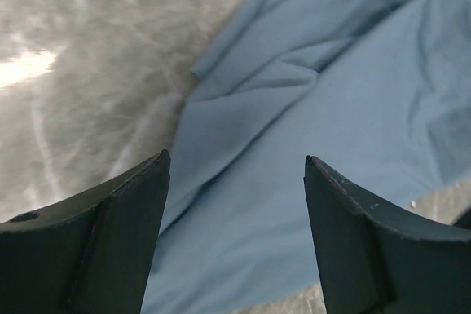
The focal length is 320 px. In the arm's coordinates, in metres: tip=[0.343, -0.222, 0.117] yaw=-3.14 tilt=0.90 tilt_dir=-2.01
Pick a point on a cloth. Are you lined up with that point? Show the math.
Cloth: pixel (363, 59)
Where the gripper would land, going straight down: (190, 140)
Offset right in the image ≈ 0.136 m
Offset up in the image ≈ 0.059 m
Image right, in the arm's axes = (cos(yaw), sin(yaw)) = (cos(-3.14), sin(-3.14)) = (-1.000, -0.002)
Image up, in the arm's axes = (-sin(yaw), cos(yaw)) = (0.002, -1.000)
Move = offset right × image right + offset up × image up = 0.136 × (-1.000, -0.002) + 0.059 × (0.002, -1.000) = (-0.136, -0.059) m
New position = tip + move = (0.343, -0.222) + (-0.136, -0.059) = (0.207, -0.281) m
Distance to move = √((-0.136)² + (-0.059)²) = 0.148 m
Lined up (within 0.02 m)? 0.148 ≥ 0.02, so no
